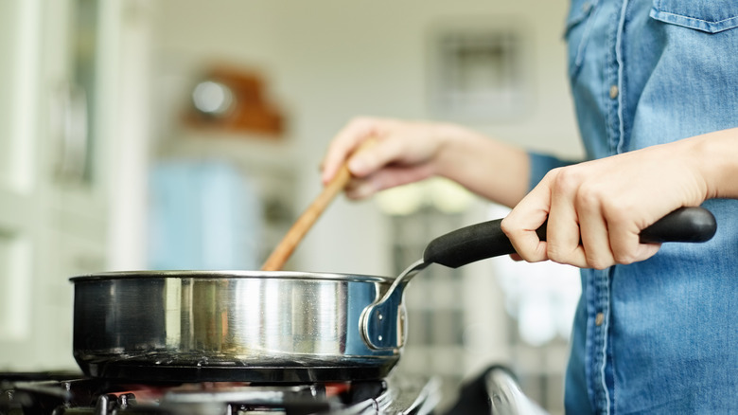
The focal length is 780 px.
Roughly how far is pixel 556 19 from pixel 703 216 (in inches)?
162

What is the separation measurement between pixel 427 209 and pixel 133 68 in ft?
7.52

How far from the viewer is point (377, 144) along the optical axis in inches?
34.9

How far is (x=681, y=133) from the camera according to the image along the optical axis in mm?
628

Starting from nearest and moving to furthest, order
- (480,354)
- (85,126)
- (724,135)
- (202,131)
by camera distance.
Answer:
(724,135), (85,126), (202,131), (480,354)

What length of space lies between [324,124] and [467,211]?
0.95 m

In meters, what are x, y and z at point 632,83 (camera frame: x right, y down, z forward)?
(0.23, -0.11, 0.69)

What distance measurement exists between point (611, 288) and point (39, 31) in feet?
3.89

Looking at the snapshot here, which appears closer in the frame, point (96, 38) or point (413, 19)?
point (96, 38)

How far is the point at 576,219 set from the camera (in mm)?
483

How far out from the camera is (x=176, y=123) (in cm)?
360

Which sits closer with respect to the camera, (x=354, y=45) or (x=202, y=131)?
(x=202, y=131)

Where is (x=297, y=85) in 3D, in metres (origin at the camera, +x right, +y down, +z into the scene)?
(-0.41, -0.69, 4.40)

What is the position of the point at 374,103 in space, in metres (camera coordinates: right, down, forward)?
(0.03, -0.59, 4.38)

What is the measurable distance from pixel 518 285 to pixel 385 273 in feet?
2.42

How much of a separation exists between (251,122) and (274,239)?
23.4 inches

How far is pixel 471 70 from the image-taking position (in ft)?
14.3

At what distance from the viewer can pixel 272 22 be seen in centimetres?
432

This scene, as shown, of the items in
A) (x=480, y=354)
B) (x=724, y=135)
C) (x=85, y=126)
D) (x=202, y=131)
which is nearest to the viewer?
(x=724, y=135)

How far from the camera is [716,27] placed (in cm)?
62

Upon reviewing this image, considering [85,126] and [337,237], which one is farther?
[337,237]

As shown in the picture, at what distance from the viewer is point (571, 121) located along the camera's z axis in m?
4.25

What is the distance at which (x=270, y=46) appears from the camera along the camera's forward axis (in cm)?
430
